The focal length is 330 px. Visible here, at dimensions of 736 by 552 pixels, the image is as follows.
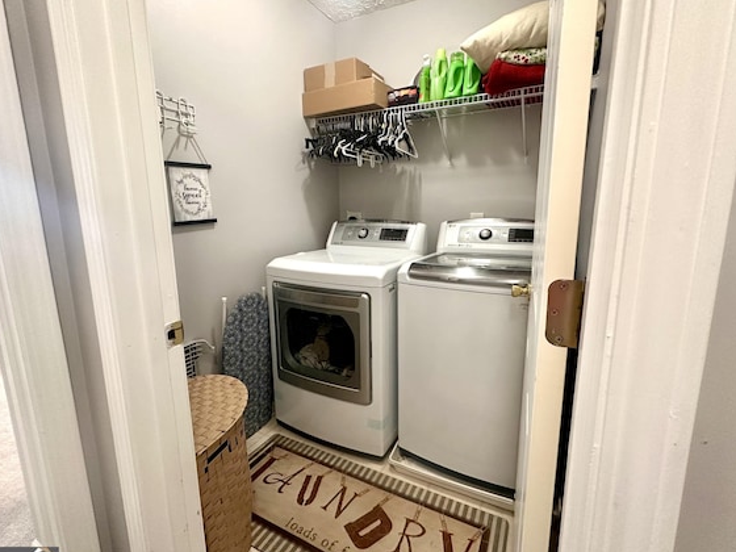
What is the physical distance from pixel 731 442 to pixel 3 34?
1.33 meters

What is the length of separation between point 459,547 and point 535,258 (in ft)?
3.77

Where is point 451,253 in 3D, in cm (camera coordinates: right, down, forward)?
(45, -13, 176)

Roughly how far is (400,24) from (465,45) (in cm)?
79

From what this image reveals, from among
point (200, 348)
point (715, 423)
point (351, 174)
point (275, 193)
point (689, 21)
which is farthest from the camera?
point (351, 174)

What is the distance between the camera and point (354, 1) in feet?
6.54

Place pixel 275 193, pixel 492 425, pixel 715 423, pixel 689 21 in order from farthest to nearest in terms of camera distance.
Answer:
1. pixel 275 193
2. pixel 492 425
3. pixel 715 423
4. pixel 689 21

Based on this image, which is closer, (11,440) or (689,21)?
(689,21)

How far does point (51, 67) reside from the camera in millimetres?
669

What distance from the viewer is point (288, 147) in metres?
2.01

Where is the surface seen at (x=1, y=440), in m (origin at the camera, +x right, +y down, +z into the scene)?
(-1.87, 0.84, 1.85)

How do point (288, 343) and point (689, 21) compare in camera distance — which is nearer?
point (689, 21)

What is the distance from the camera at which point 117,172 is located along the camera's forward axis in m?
0.67

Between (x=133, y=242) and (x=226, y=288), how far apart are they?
105 centimetres

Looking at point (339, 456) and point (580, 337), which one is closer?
point (580, 337)

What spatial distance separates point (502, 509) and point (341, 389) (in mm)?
851

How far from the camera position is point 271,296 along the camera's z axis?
174 cm

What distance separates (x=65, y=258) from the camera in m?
0.78

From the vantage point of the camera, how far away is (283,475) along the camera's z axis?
1.63 metres

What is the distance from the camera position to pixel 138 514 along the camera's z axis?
0.82 metres

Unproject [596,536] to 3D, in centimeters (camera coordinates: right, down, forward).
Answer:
(31, 35, 44)

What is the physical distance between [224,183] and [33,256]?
3.37 feet

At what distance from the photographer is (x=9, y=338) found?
2.44 feet
